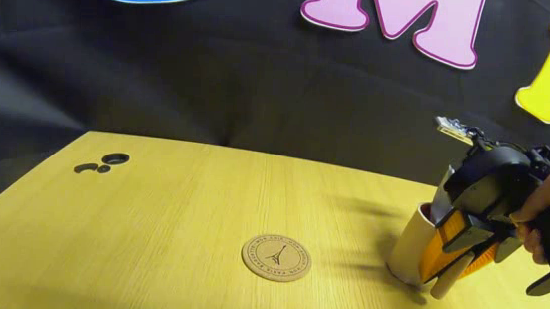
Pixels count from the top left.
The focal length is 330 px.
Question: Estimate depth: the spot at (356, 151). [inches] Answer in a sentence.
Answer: The spot at (356, 151) sits 25.7 inches from the camera.

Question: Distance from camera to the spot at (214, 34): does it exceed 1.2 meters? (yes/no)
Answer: No

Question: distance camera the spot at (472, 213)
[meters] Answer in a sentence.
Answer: The distance from the camera to the spot at (472, 213) is 0.262 meters.

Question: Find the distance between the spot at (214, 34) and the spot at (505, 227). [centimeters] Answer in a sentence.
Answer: A straight line from the spot at (214, 34) to the spot at (505, 227) would be 53.4 centimeters long.

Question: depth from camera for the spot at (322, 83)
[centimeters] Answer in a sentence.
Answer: The spot at (322, 83) is at a depth of 57.9 centimeters.

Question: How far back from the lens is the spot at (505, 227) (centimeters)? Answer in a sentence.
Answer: From the lens, the spot at (505, 227) is about 26.7 centimeters away.

